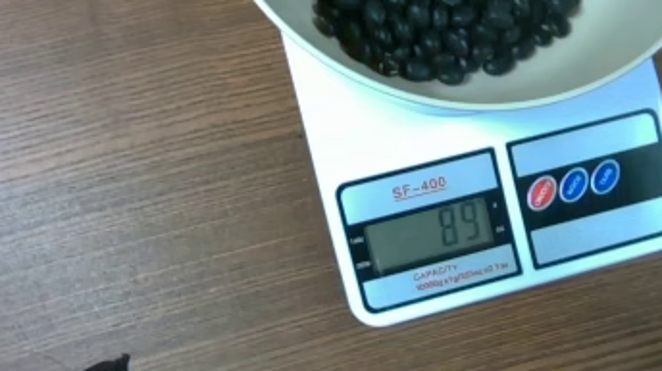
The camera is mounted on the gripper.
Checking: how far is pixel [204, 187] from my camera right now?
28.6 centimeters
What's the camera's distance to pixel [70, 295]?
28.8 centimeters
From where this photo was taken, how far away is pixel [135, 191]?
28.9 centimeters
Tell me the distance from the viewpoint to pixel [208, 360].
28.1 centimeters
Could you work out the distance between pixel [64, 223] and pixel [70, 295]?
3.0 centimeters
